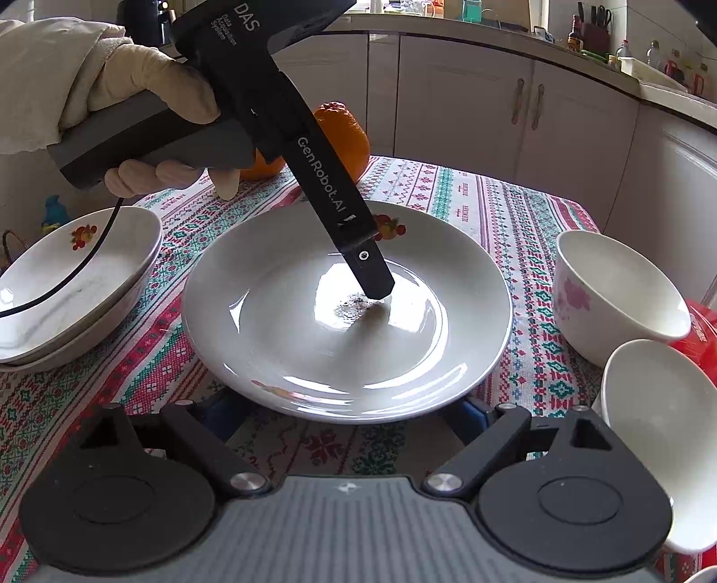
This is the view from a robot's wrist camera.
point <529, 306> depth from viewpoint	8.4 inches
point <302, 484> depth from viewpoint	2.2 inches
point <536, 128> depth from viewpoint	29.4 inches
